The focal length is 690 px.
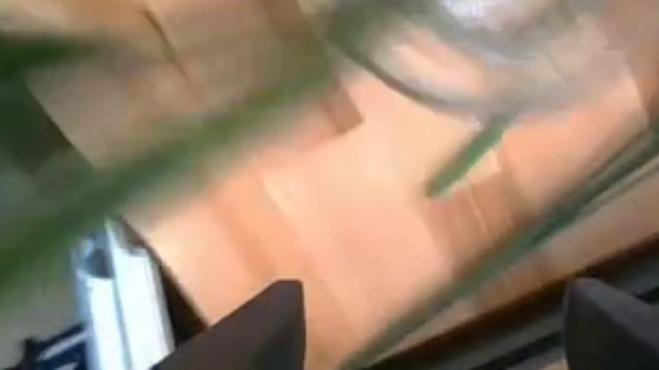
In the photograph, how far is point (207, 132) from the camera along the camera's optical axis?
247 millimetres

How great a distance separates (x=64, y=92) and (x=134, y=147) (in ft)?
0.10

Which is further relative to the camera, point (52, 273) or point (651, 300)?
point (52, 273)

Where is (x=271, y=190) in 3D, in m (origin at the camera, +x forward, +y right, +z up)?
(0.254, -0.021, -0.002)

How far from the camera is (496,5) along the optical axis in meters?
0.22

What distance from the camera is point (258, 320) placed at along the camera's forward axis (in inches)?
3.53

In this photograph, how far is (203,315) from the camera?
0.28 metres

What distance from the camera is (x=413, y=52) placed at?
0.23 m

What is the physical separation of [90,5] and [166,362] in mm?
184

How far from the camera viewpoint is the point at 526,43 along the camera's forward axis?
0.23 metres

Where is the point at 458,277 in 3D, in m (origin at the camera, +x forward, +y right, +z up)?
(0.262, 0.050, -0.035)

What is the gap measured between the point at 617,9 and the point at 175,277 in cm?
18.6

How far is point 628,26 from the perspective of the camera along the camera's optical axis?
0.732 feet

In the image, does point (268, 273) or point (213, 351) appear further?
point (268, 273)

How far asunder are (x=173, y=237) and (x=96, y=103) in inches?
2.20

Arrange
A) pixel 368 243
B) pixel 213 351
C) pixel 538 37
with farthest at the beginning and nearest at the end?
pixel 368 243 > pixel 538 37 > pixel 213 351

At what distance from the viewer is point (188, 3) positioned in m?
0.23

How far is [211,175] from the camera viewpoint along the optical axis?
25.4cm

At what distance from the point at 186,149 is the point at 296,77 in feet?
0.16

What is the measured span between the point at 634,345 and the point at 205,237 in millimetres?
202

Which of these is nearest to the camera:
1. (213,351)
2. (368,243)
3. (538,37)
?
(213,351)

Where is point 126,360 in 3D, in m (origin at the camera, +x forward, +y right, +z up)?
(0.230, -0.066, -0.057)

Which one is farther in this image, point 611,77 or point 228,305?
point 228,305
